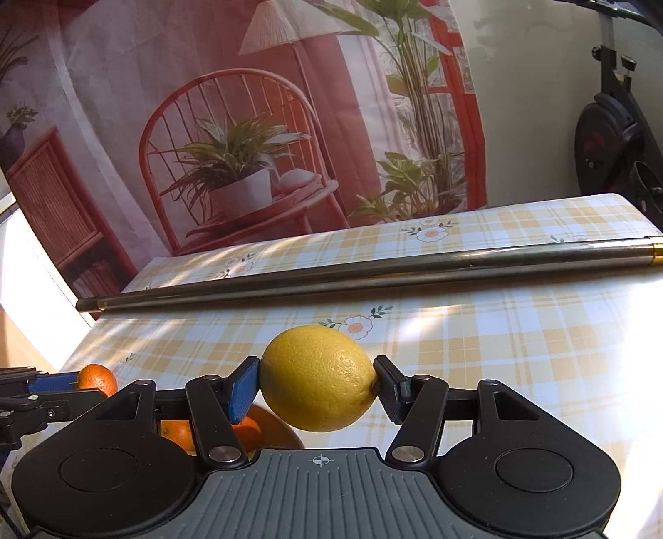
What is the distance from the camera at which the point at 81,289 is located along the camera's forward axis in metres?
0.587

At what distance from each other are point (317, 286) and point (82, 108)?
0.634 m

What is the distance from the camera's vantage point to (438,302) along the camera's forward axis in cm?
26.6

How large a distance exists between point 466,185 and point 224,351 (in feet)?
2.711

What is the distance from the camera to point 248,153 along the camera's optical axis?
62.0cm

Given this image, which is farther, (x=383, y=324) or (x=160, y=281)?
(x=160, y=281)

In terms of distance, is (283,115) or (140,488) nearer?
(140,488)

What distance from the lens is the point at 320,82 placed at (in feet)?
1.972

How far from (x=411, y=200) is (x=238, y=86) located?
0.525m

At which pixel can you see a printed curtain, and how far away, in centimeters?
(248, 123), 59.0 centimeters

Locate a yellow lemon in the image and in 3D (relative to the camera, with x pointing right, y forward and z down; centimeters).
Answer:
(317, 377), at (-0.5, 11.1, 4.0)

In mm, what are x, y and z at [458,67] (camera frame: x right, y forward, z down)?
(355, 673, -561)

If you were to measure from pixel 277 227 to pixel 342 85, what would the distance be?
14.48 inches

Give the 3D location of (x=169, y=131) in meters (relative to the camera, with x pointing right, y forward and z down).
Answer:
(-0.330, 0.536, -0.293)

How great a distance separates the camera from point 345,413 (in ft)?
0.364

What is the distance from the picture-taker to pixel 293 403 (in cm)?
11.0

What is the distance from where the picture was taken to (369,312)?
0.284 meters

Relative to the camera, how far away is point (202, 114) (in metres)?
0.547

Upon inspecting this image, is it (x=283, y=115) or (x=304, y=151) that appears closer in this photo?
(x=283, y=115)
